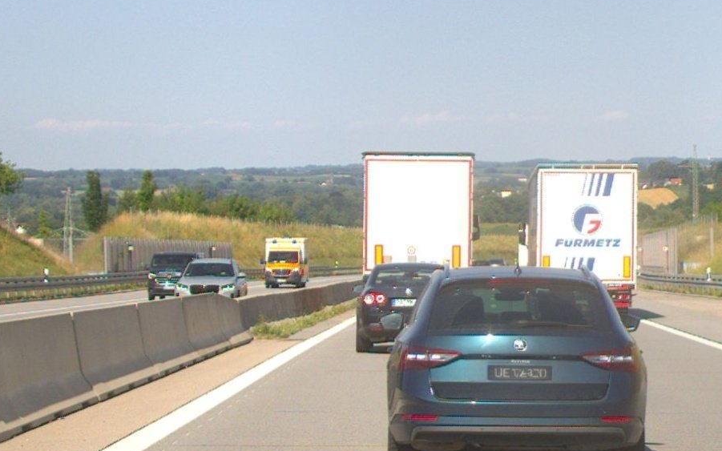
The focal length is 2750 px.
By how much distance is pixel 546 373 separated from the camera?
1707cm

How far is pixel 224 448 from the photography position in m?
21.9

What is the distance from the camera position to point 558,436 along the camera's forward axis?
55.1 feet

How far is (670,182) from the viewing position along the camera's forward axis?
228 feet

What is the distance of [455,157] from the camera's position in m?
62.9

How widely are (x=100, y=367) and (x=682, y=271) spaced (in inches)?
1600

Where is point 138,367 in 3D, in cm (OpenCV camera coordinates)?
(-261, 166, 3233)

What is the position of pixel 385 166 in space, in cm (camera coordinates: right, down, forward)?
(57, -134, 6269)

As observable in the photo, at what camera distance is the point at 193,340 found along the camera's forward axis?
128ft

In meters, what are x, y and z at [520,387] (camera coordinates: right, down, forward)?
(0.97, 0.97, 16.60)

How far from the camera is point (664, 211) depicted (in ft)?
225

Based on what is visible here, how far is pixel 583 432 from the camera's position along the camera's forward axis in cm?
1678

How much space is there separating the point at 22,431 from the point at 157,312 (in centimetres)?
1198

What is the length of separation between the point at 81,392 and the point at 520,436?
11.3 m

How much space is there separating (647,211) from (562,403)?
5244 cm

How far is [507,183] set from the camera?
205ft
